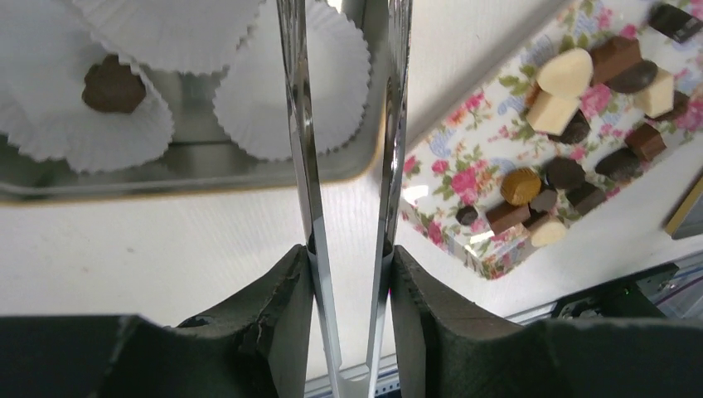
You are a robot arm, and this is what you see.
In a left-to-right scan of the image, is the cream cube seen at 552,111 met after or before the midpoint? after
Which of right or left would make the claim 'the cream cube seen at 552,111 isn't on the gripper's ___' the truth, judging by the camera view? left
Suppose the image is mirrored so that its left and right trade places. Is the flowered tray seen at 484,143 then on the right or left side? left
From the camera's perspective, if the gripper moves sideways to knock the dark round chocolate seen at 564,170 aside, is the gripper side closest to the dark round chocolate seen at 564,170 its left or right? right
